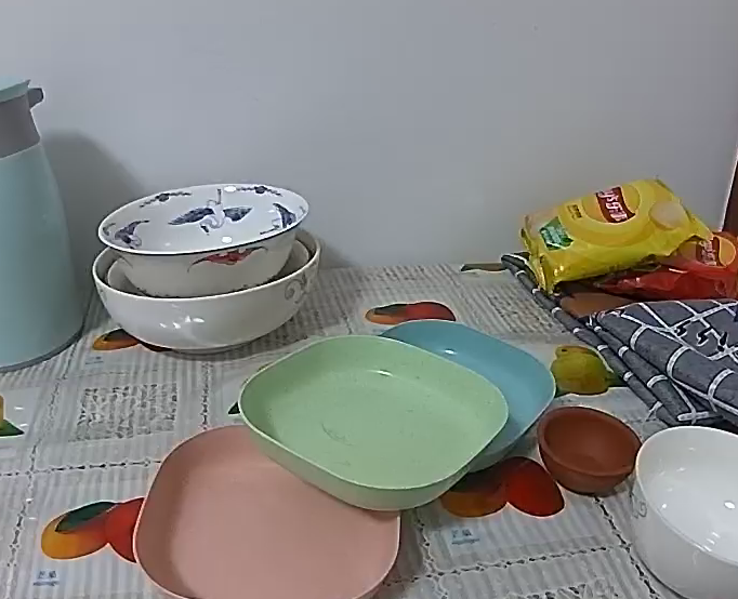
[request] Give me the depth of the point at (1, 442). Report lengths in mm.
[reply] 427 millimeters
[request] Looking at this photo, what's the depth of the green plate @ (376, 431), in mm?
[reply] 401 millimeters
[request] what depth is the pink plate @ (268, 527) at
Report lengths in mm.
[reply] 360 millimeters
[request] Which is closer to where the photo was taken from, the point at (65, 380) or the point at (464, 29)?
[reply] The point at (65, 380)
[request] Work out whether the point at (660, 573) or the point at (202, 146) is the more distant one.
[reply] The point at (202, 146)
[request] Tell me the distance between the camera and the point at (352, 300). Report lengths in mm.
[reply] 642 millimeters
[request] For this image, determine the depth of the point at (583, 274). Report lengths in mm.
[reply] 632 millimeters
